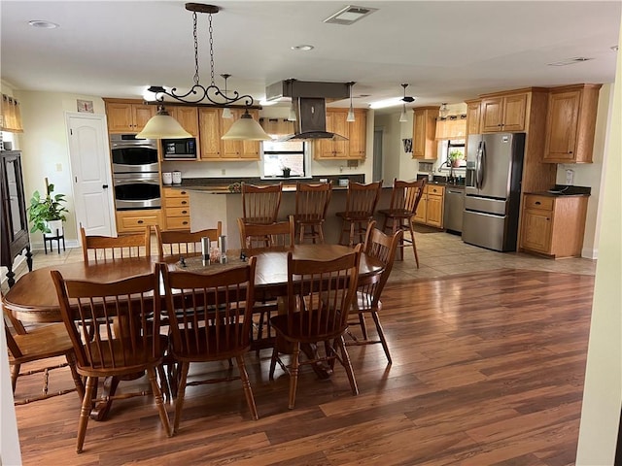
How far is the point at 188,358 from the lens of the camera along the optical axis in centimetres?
238

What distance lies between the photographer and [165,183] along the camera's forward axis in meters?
7.82

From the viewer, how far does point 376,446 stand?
2.29 m

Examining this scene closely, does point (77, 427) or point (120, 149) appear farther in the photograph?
point (120, 149)

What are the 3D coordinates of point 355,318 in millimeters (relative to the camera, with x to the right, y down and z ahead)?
(394, 766, 4000)

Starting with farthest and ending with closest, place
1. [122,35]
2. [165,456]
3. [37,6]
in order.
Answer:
[122,35], [37,6], [165,456]

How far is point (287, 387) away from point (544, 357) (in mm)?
1886

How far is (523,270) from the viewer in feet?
18.4

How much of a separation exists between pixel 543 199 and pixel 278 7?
192 inches

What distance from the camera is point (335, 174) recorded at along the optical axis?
917cm

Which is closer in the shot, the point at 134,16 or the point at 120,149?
the point at 134,16

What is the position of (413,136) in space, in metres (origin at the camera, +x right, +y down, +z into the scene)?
(2.06, -1.94, 9.03)

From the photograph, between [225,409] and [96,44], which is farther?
[96,44]

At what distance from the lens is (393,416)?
2.53 meters

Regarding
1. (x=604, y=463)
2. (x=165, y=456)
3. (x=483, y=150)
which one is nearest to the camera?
(x=604, y=463)

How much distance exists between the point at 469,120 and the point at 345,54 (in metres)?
3.81

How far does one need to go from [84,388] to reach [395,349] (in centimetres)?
210

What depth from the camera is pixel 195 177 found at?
8188mm

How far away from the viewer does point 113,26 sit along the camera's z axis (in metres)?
3.05

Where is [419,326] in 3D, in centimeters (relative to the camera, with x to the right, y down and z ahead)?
(92, 80, 382)

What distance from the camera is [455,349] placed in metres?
3.37

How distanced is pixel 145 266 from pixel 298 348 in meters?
1.14

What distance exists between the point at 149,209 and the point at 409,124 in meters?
5.38
